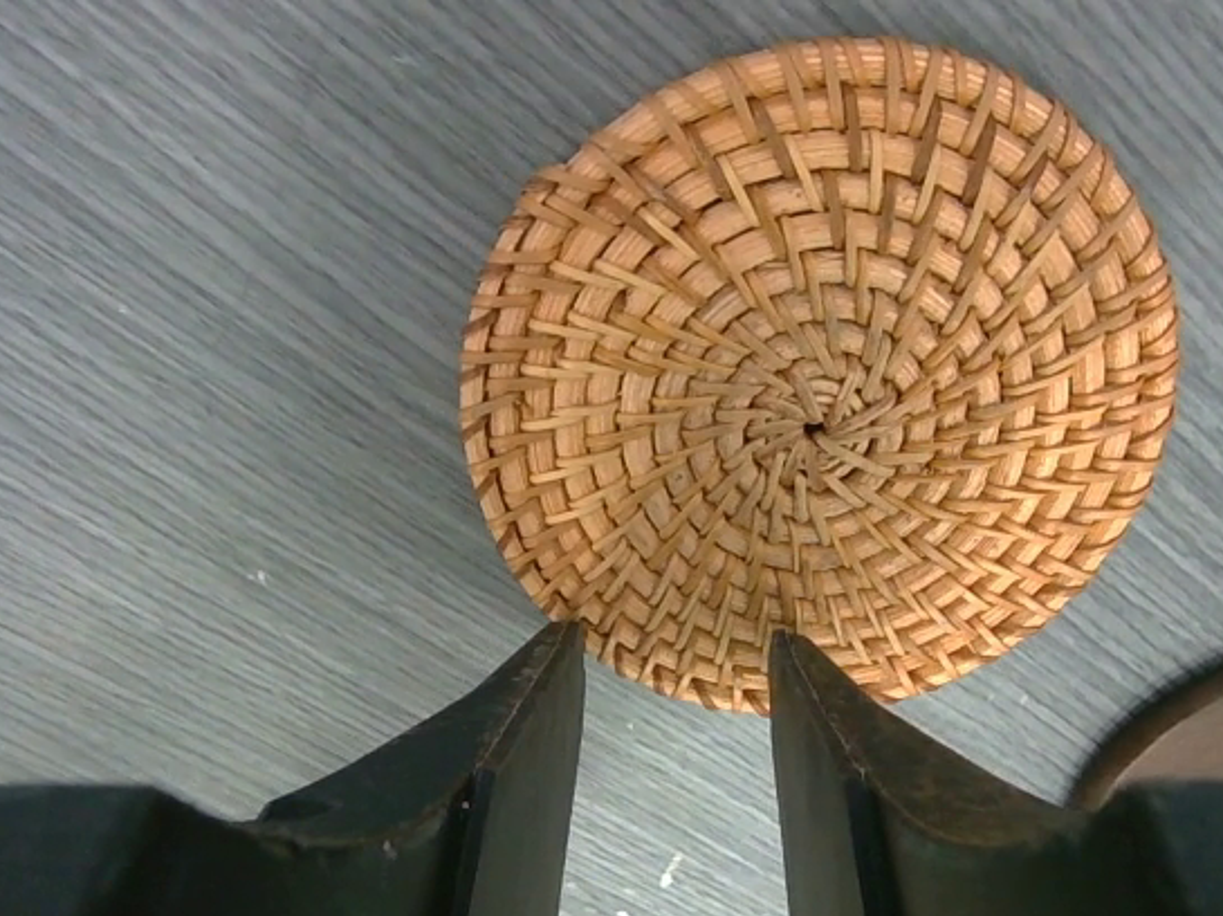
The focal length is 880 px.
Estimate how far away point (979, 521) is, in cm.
13.9
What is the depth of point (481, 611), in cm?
15.4
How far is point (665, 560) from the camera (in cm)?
14.5
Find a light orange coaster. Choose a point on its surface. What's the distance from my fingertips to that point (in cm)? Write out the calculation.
Where the fingertips would meet: pixel (673, 642), depth: about 14.9 cm
Light orange coaster: pixel (817, 358), depth: about 13.0 cm
Ahead = object depth - fingertip depth = 13.0 - 14.9 = -1.9 cm
Right of the fingertips: about 2.1 cm
Down from the fingertips: about -4.4 cm
Distance = sqrt(ahead^2 + right^2 + down^2) = sqrt((-1.9)^2 + 2.1^2 + (-4.4)^2) = 5.2 cm
